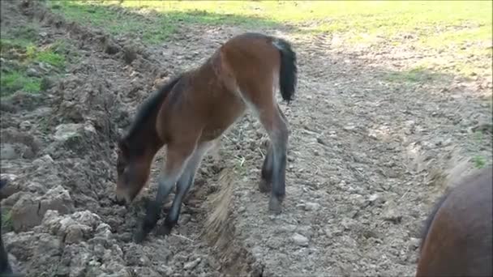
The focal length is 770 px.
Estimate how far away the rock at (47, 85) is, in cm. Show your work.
Edge pixels: (40, 84), (54, 84)
Physical span ≈ 16.6 cm
Span in the image = 54 − 40 = 14 px
Depth = focal length × physical span / span in the image = 770 × 16.6 / 14 = 913.0 cm
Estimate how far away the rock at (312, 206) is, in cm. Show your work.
Edge pixels: (305, 205), (320, 206)
Physical span ≈ 11.4 cm
Span in the image = √((320 − 305)² + (206 − 205)²) = 15 px
Depth = focal length × physical span / span in the image = 770 × 11.4 / 15 = 585.2 cm
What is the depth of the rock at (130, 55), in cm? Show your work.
Edge pixels: (129, 47), (129, 64)
Physical span ≈ 23.4 cm
Span in the image = 64 − 47 = 17 px
Depth = focal length × physical span / span in the image = 770 × 23.4 / 17 = 1059.9 cm
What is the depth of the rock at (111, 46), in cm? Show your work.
Edge pixels: (103, 37), (119, 52)
Physical span ≈ 31.7 cm
Span in the image = √((119 − 103)² + (52 − 37)²) = 22 px
Depth = focal length × physical span / span in the image = 770 × 31.7 / 22 = 1109.5 cm
